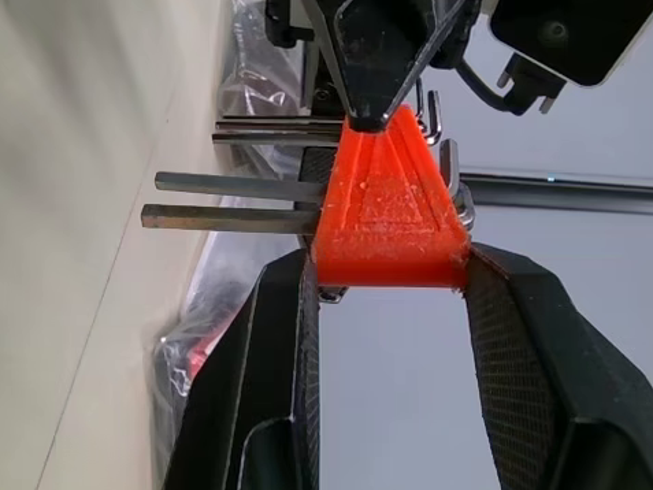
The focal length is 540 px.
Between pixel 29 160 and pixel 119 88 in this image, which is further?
pixel 119 88

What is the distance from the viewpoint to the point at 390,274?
97 mm

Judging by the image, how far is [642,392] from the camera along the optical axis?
0.063 m

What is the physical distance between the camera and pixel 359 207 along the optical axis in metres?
0.106

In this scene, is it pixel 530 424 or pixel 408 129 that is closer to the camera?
pixel 530 424

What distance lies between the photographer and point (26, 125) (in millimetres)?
199

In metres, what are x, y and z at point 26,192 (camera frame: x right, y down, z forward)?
(-0.117, -0.021, 0.206)

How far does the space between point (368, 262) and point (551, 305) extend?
0.110ft

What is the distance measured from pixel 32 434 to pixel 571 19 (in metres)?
0.258

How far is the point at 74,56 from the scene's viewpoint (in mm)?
231

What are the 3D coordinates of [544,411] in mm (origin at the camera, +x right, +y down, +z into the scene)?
(25, 19, 63)

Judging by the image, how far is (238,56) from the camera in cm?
50.5

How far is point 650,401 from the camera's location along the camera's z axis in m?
0.062

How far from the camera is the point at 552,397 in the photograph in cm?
6.2

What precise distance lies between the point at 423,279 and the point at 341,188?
0.99 inches

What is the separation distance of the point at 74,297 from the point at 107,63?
117mm

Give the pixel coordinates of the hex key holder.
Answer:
[390,218]

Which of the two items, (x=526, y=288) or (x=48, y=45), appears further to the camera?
(x=48, y=45)
